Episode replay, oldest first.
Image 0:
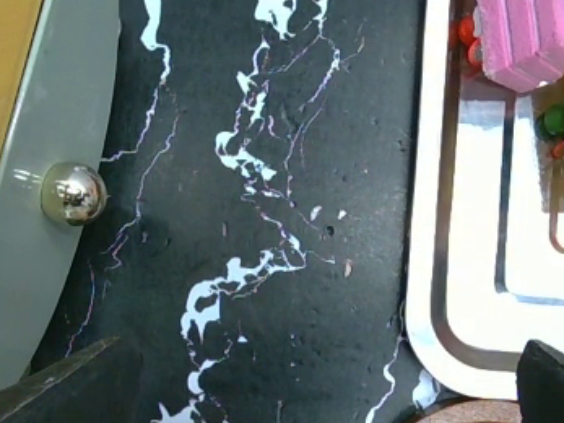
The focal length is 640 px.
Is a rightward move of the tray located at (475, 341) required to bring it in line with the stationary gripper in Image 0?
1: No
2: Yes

1

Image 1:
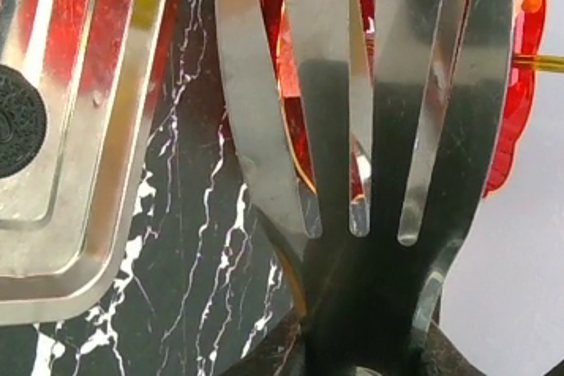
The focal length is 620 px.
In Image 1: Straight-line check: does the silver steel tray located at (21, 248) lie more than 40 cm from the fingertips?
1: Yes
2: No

2

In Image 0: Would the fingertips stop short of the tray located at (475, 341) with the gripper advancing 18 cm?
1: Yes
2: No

2

